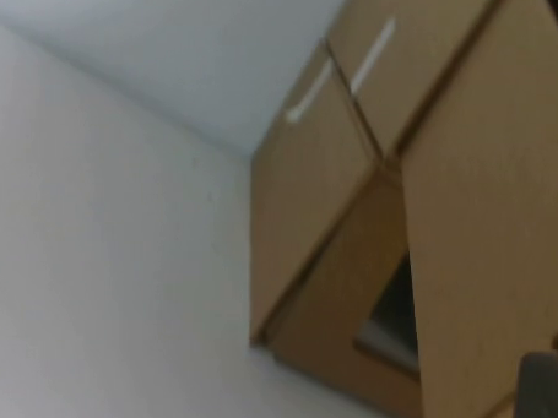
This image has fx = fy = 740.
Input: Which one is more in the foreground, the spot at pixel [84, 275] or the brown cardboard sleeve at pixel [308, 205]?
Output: The spot at pixel [84, 275].
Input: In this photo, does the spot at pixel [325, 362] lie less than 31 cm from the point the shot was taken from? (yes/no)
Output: No.
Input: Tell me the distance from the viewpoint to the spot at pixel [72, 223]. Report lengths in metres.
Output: 0.488 m.
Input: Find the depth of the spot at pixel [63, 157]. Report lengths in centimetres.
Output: 56.2 cm.
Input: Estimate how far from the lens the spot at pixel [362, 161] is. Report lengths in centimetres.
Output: 45.7 cm.
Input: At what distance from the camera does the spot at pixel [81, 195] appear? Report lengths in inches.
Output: 20.7 in.
